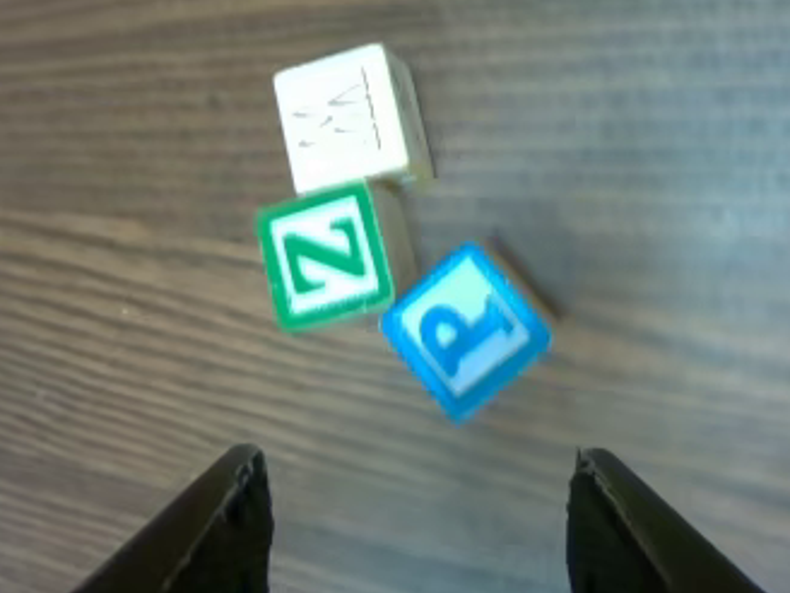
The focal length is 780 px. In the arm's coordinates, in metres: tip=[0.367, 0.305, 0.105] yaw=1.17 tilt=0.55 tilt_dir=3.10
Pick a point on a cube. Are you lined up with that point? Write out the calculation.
Cube: pixel (466, 329)
Going straight down, the gripper lands at: (492, 390)
Offset right in the picture ≈ -0.006 m
Offset up in the picture ≈ 0.014 m
Picture right, in the arm's axes = (cos(yaw), sin(yaw)) = (cos(1.17), sin(1.17)) = (0.390, 0.921)
Picture up, in the arm's axes = (-sin(yaw), cos(yaw)) = (-0.921, 0.390)
Move = offset right × picture right + offset up × picture up = -0.006 × (0.390, 0.921) + 0.014 × (-0.921, 0.390) = (-0.015, 0.000) m
Target = tip + move = (0.367, 0.305) + (-0.015, 0.000) = (0.352, 0.305) m
Length of the move = √((-0.015)² + 0.000²) = 0.015 m
Lined up (within 0.02 m)? 0.015 < 0.02, so yes
